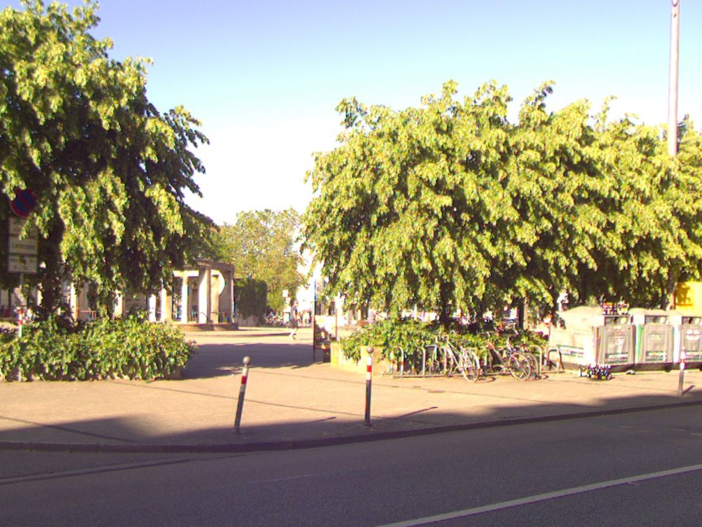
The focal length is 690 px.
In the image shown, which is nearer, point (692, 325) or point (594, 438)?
point (594, 438)

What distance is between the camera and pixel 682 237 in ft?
70.0

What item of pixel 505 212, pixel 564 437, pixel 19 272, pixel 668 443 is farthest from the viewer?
pixel 505 212

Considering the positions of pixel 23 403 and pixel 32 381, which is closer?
pixel 23 403

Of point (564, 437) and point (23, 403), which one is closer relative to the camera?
point (564, 437)

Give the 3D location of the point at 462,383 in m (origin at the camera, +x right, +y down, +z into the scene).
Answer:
(2.23, 2.35, 14.19)

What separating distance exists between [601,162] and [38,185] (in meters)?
14.0

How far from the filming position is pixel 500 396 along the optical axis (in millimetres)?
12358

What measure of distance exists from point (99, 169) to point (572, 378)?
1096 cm

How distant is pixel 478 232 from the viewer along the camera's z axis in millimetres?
16740

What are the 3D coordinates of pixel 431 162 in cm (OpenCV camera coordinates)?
(175, -214, 1573)

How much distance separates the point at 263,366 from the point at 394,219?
451cm

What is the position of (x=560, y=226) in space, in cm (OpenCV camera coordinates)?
(514, -85, 1783)

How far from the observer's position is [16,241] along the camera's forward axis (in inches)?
506

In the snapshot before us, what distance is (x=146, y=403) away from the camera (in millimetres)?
10034

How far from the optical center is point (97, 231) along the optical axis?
1275cm

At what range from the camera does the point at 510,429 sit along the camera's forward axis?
9492 millimetres

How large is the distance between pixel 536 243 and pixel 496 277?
2.16 m

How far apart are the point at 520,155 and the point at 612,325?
4.68m

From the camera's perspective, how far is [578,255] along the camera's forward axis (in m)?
18.1

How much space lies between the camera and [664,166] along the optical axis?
21.0 m

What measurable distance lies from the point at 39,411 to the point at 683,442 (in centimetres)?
824

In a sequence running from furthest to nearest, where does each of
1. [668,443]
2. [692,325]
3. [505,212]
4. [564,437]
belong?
[692,325] > [505,212] > [564,437] > [668,443]
